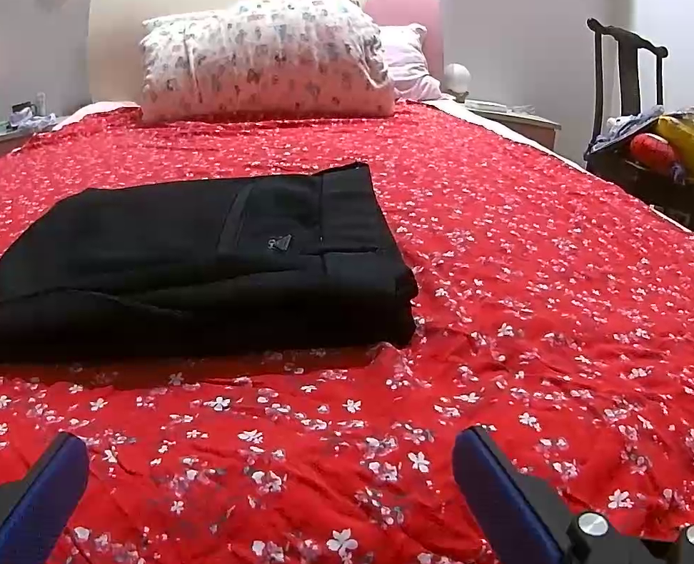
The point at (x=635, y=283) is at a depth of 38.6 cm.
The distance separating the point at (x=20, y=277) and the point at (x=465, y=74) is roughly 196.7 cm.
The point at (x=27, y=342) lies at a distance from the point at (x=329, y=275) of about 19.3 cm.
